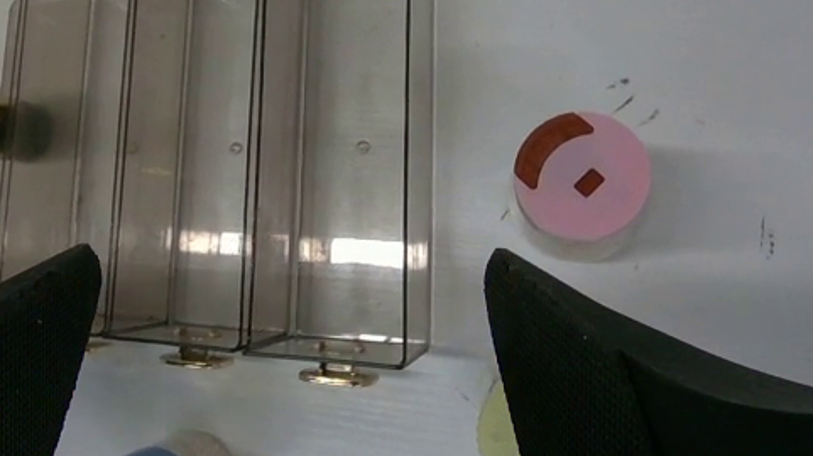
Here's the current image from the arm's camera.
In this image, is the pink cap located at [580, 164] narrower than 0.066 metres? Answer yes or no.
yes

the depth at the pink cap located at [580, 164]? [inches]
9.4 inches

